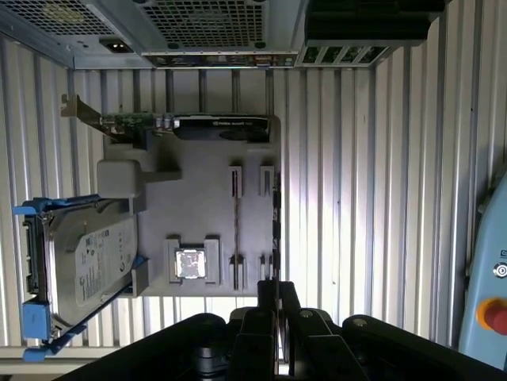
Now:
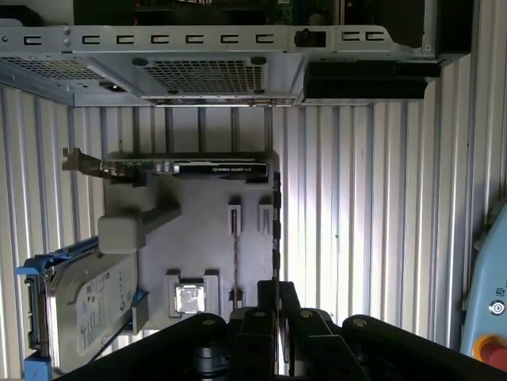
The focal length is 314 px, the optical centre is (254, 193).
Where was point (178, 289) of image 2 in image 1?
[178, 253]
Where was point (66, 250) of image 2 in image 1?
[65, 199]
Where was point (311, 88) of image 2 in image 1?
[312, 28]
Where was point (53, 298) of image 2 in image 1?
[51, 243]
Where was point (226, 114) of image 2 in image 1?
[227, 79]
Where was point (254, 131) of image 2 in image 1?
[255, 96]
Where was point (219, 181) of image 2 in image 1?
[219, 141]
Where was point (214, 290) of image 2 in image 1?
[214, 254]
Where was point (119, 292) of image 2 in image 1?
[118, 252]
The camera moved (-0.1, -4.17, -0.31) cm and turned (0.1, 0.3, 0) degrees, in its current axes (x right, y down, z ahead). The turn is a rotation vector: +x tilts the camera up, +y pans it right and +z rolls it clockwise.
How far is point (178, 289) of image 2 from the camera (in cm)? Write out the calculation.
In image 1: (178, 253)
Lens distortion: small
Without the rotation = (178, 253) rotated by (-0.1, -0.3, 0) degrees = (176, 254)
Shift in y = 254 - 289 = -35 px
Pixels from centre = 254 - 193 = 61 px
Depth = (focal length * move down - pixels from centre * move ahead) / shift = (314 * (-4.17) - 61 * (-0.31)) / (-35) = (-1309.38 - (-18.91)) / (-35) = -1290.47 / (-35) = 36.9 cm
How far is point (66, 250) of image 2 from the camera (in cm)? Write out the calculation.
In image 1: (65, 199)
Lens distortion: small
Without the rotation = (65, 199) rotated by (-0.1, -0.3, 0) degrees = (63, 200)
Shift in y = 200 - 250 = -50 px
Pixels from centre = 200 - 193 = 7 px
Depth = (focal length * move down - pixels from centre * move ahead) / shift = (314 * (-4.17) - 7 * (-0.31)) / (-50) = (-1309.38 - (-2.17)) / (-50) = -1307.21 / (-50) = 26.1 cm
